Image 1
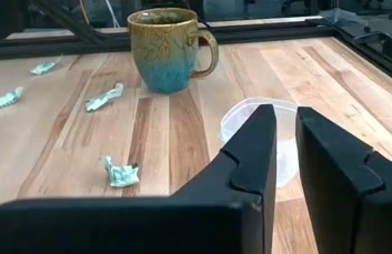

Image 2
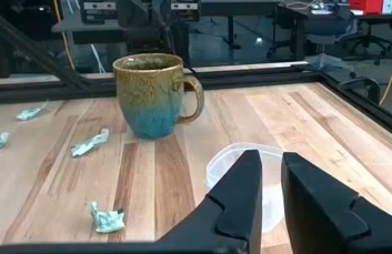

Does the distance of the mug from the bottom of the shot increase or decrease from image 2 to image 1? increase
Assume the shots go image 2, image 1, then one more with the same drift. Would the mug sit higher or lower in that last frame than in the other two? higher
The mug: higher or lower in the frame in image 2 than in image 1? lower
